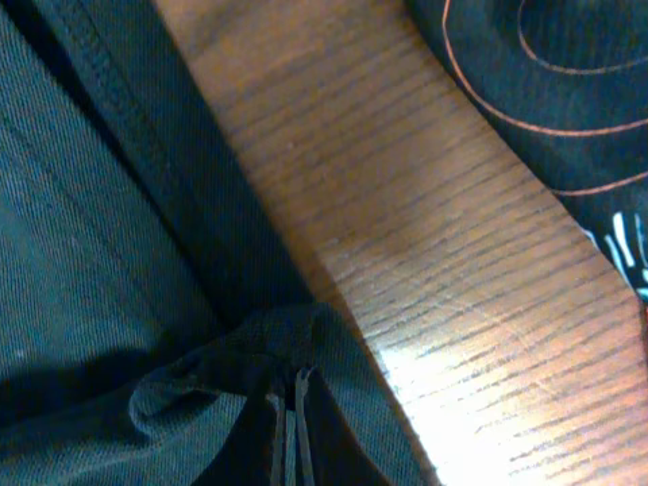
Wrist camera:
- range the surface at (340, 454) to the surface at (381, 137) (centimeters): 7
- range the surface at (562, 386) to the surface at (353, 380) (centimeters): 5
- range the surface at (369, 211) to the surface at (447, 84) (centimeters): 3
